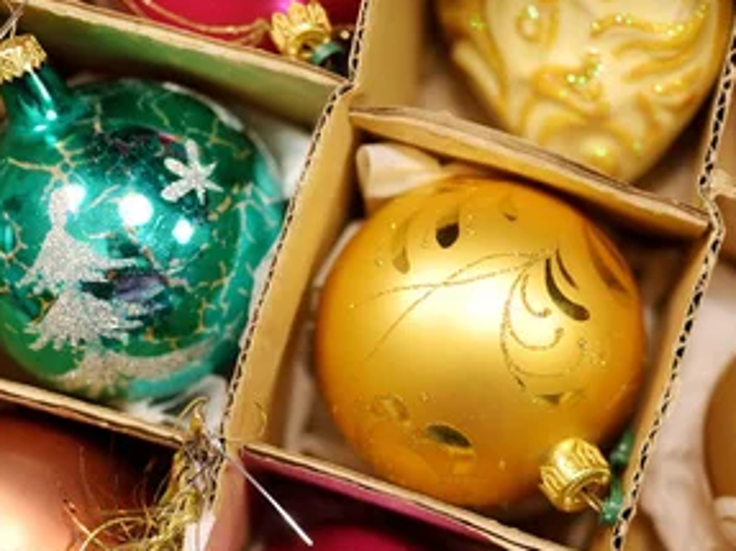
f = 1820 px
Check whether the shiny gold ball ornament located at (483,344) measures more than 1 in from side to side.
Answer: yep
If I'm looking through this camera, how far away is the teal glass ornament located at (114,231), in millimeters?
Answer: 369 mm
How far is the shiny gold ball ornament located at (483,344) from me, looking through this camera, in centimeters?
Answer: 36.2 cm
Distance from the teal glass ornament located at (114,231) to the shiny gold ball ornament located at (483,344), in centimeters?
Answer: 7.9 cm
